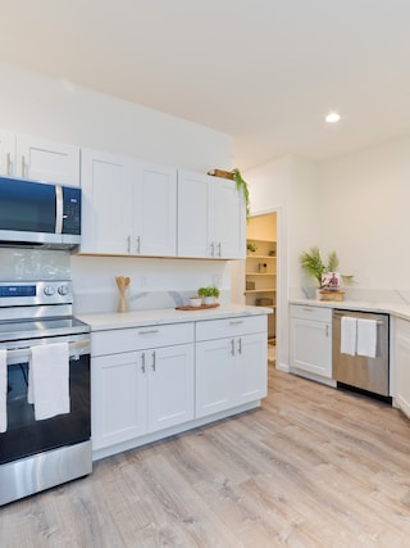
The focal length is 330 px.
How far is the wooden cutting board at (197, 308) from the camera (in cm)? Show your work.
Edges: (174, 308), (219, 305)
Physical span ~ 40.3 cm
Apparent span = sqrt((219 - 174)**2 + (308 - 305)**2) = 45 px
Depth = focal length * physical span / apparent span = 330 * 40.3 / 45 = 295.5 cm
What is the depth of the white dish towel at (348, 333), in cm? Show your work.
Edges: (349, 316), (348, 355)
Physical span ~ 38.6 cm
Apparent span = sqrt((349 - 348)**2 + (355 - 316)**2) = 39 px
Depth = focal length * physical span / apparent span = 330 * 38.6 / 39 = 326.6 cm
